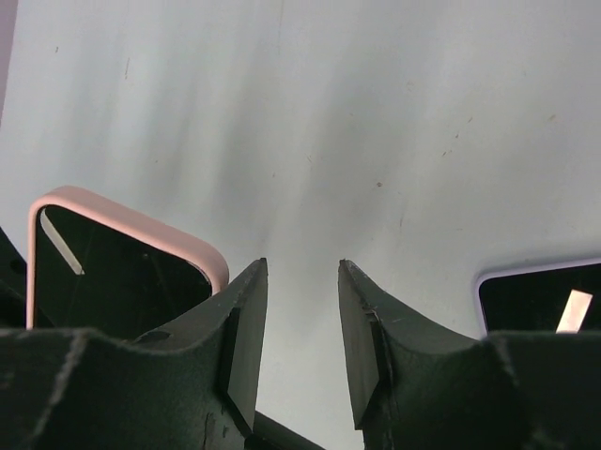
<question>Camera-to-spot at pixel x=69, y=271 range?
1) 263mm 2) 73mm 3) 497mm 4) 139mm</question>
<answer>4</answer>
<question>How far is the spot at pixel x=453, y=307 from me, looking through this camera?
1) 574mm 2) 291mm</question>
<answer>2</answer>
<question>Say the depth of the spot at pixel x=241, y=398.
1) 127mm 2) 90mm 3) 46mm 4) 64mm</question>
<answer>2</answer>
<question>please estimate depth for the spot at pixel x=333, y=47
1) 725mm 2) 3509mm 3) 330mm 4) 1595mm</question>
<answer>3</answer>
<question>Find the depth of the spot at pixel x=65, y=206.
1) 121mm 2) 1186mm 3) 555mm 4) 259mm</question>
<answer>1</answer>
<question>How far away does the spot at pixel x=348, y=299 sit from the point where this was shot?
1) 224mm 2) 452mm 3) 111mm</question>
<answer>3</answer>
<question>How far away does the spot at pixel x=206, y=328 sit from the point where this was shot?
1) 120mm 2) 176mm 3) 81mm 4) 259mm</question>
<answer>3</answer>
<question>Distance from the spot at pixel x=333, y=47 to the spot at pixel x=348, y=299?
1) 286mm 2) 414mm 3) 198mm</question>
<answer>1</answer>
